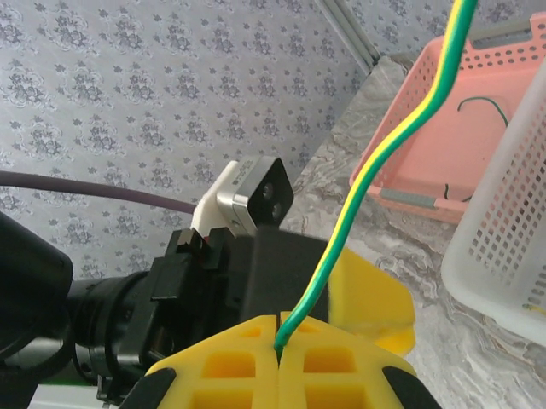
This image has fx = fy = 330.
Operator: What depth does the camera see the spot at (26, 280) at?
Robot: around 13.5 cm
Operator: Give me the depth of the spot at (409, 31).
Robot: around 68.8 cm
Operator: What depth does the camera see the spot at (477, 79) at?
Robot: around 54.2 cm
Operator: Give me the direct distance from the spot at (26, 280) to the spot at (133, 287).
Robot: around 4.4 cm
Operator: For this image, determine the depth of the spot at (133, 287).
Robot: around 16.2 cm
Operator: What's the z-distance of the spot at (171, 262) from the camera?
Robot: around 13.2 cm
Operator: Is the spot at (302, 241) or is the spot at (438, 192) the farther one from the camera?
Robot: the spot at (438, 192)
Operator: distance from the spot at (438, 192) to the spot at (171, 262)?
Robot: around 45.4 cm
